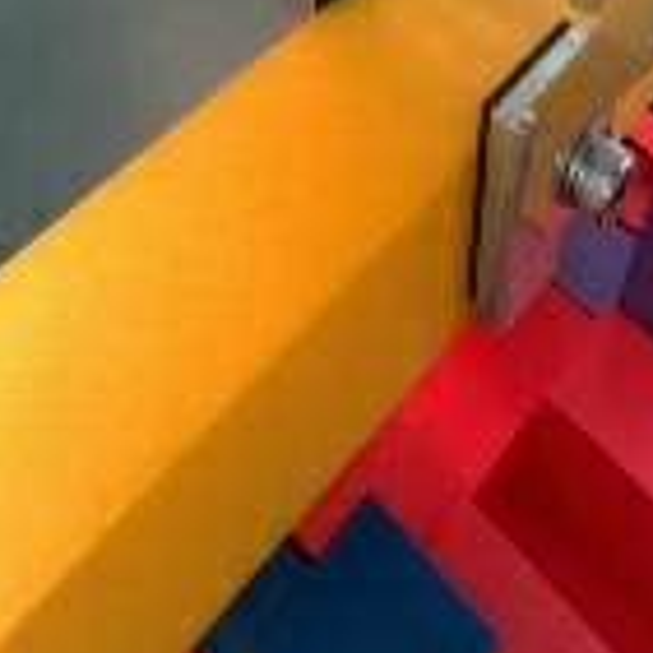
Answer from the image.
In this image, which is closer: the spot at pixel (284,321) or the spot at pixel (465,298)?
The spot at pixel (284,321)
Estimate depth: the spot at pixel (312,67). Answer in cm.
12.2 centimetres
Range to the spot at pixel (53,16)? Answer in cm.
36.9 centimetres
Compare the depth of the spot at pixel (479,215) and the spot at pixel (113,470); which is closer to the camera?
The spot at pixel (113,470)
Please verify whether the lens is less than 20 centimetres from the spot at pixel (289,368).
Yes
How far off is the spot at pixel (53,16) from the spot at pixel (289,368)? Answer in cm.
32.2 centimetres
